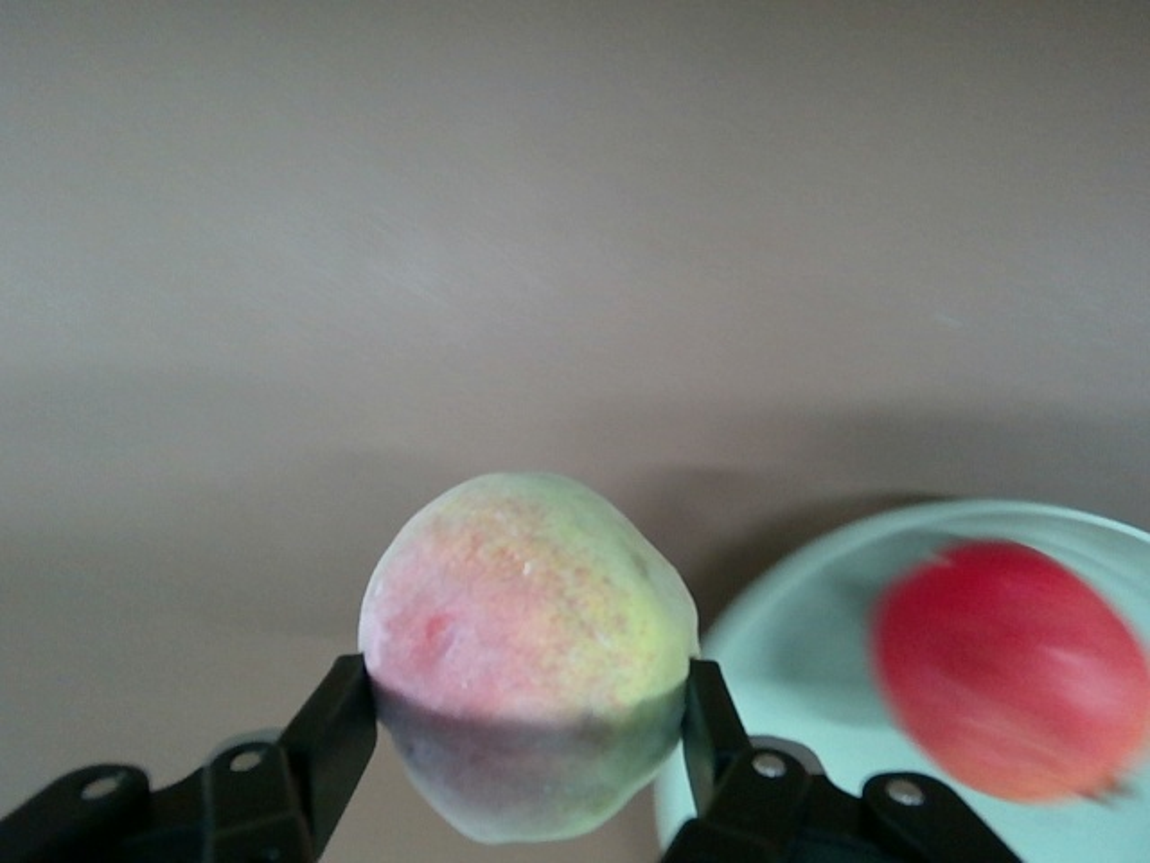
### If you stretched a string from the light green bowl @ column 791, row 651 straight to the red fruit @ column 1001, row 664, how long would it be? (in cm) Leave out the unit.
8.0

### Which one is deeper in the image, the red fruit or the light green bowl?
light green bowl

